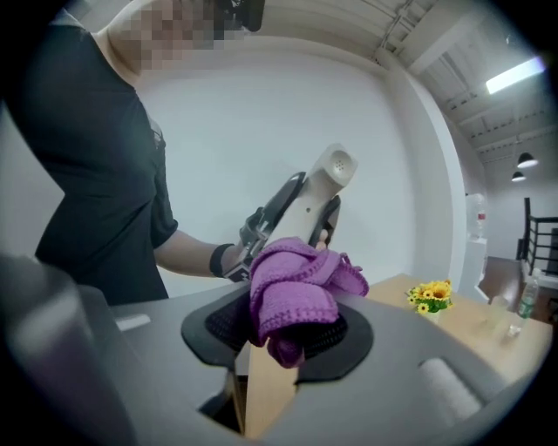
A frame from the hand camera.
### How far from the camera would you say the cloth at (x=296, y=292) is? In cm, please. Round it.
It's about 6 centimeters away.

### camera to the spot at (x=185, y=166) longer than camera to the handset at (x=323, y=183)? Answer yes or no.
yes

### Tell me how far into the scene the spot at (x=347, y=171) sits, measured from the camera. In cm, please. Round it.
Approximately 16 centimeters.

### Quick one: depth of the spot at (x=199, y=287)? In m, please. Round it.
It's 0.58 meters away.

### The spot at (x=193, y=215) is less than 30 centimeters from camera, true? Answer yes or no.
no

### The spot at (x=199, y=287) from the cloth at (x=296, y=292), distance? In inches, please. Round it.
The distance is about 29 inches.

